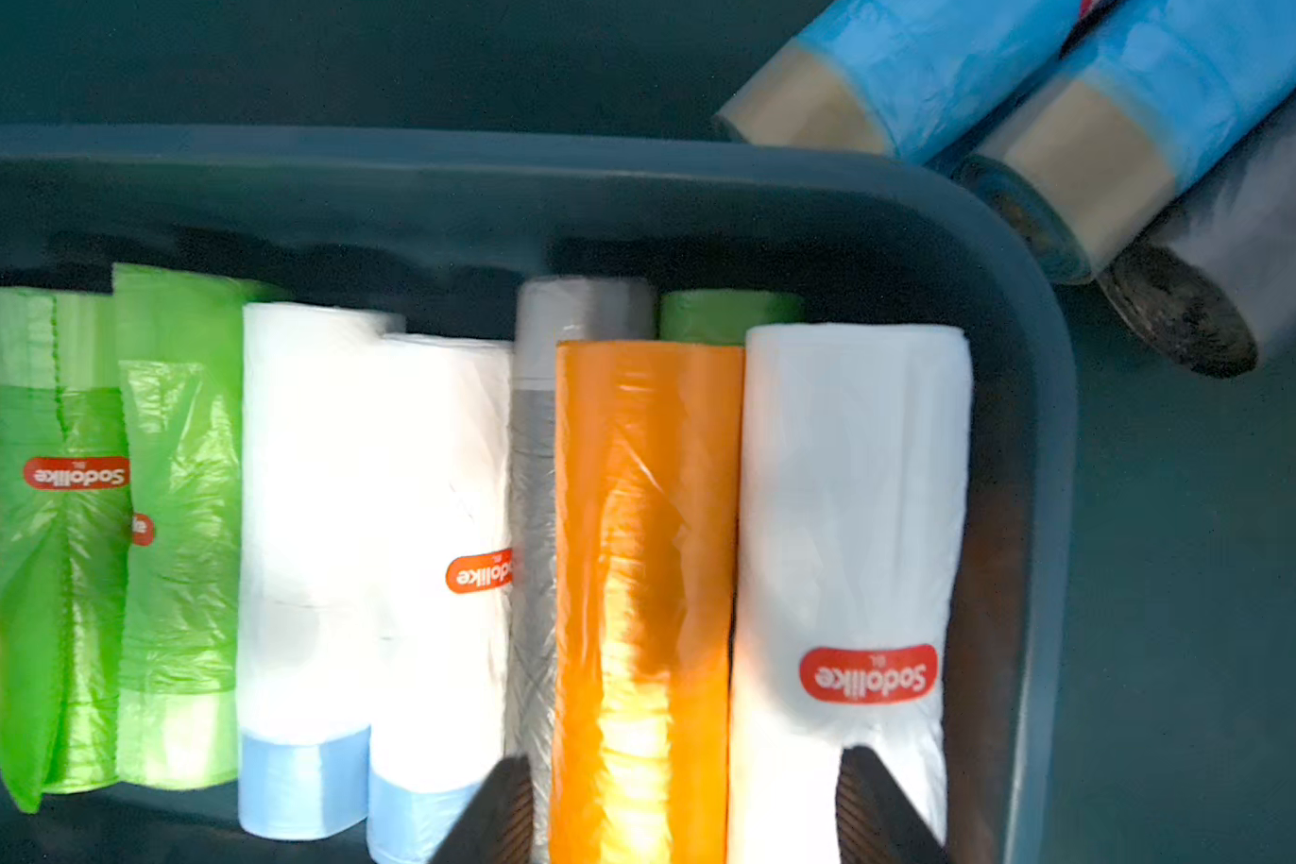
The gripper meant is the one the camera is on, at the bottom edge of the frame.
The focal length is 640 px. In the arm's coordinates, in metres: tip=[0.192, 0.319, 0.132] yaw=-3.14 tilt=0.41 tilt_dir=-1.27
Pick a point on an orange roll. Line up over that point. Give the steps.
Orange roll: pixel (643, 590)
Going straight down, the gripper lands at: (707, 681)
Error right in the picture: about -0.014 m
Error up in the picture: about 0.018 m
Picture right, in the arm's axes = (cos(yaw), sin(yaw)) = (cos(-3.14), sin(-3.14)) = (-1.000, -0.002)
Picture up, in the arm's axes = (-sin(yaw), cos(yaw)) = (0.002, -1.000)
Move = error right * picture right + error up * picture up = -0.014 * (-1.000, -0.002) + 0.018 * (0.002, -1.000) = (0.014, -0.018) m
Target = tip + move = (0.192, 0.319) + (0.014, -0.018) = (0.206, 0.301) m
Distance to move = sqrt(0.014^2 + (-0.018)^2) = 0.023 m
Already lined up (within 0.02 m)? 0.023 >= 0.02, so no
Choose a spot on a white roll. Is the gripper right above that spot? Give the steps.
White roll: pixel (844, 510)
Going straight down, the gripper lands at: (707, 681)
Error right in the picture: about 0.026 m
Error up in the picture: about 0.037 m
Picture right, in the arm's axes = (cos(yaw), sin(yaw)) = (cos(-3.14), sin(-3.14)) = (-1.000, -0.002)
Picture up, in the arm's axes = (-sin(yaw), cos(yaw)) = (0.002, -1.000)
Move = error right * picture right + error up * picture up = 0.026 * (-1.000, -0.002) + 0.037 * (0.002, -1.000) = (-0.026, -0.037) m
Target = tip + move = (0.192, 0.319) + (-0.026, -0.037) = (0.166, 0.282) m
Distance to move = sqrt((-0.026)^2 + (-0.037)^2) = 0.045 m
Lined up (within 0.02 m)? 0.045 >= 0.02, so no
